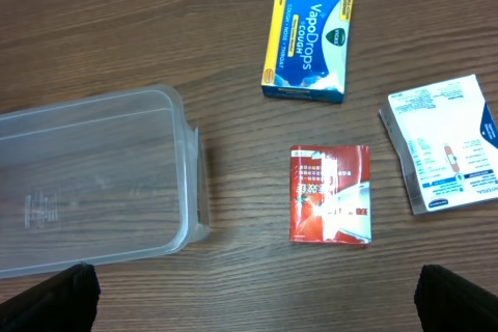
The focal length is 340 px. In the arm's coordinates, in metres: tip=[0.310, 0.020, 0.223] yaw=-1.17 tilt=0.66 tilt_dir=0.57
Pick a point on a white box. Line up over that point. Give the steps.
White box: at (450, 143)
Where the gripper would land: (283, 251)
Offset right in the image: about 0.143 m
Offset up in the image: about 0.092 m
Image right, in the arm's axes = (cos(yaw), sin(yaw)) = (cos(-1.17), sin(-1.17)) = (0.390, -0.921)
Image up, in the arm's axes = (-sin(yaw), cos(yaw)) = (0.921, 0.390)
Move = offset right * image right + offset up * image up = 0.143 * (0.390, -0.921) + 0.092 * (0.921, 0.390) = (0.141, -0.096) m
Goal = tip + move = (0.310, 0.020) + (0.141, -0.096) = (0.451, -0.076) m
Distance to move = sqrt(0.141^2 + (-0.096)^2) = 0.171 m
Lined up already (within 0.02 m)? 0.171 >= 0.02, so no
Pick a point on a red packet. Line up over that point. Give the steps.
Red packet: at (330, 194)
Where the gripper would land: (283, 251)
Offset right in the image: about 0.042 m
Offset up in the image: about 0.051 m
Image right, in the arm's axes = (cos(yaw), sin(yaw)) = (cos(-1.17), sin(-1.17)) = (0.390, -0.921)
Image up, in the arm's axes = (-sin(yaw), cos(yaw)) = (0.921, 0.390)
Move = offset right * image right + offset up * image up = 0.042 * (0.390, -0.921) + 0.051 * (0.921, 0.390) = (0.063, -0.019) m
Goal = tip + move = (0.310, 0.020) + (0.063, -0.019) = (0.373, 0.001) m
Distance to move = sqrt(0.063^2 + (-0.019)^2) = 0.066 m
Lined up already (within 0.02 m)? 0.066 >= 0.02, so no
